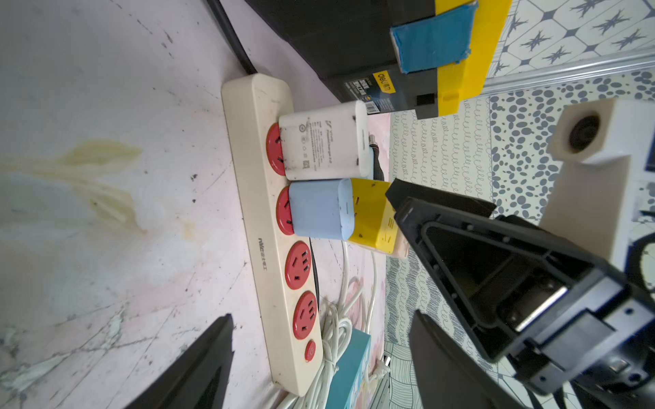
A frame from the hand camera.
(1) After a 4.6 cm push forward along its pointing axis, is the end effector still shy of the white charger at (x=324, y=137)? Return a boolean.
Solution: True
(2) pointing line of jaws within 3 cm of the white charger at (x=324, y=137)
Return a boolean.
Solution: False
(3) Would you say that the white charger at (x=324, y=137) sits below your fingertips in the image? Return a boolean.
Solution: False
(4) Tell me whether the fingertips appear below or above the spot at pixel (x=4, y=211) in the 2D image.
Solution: Below
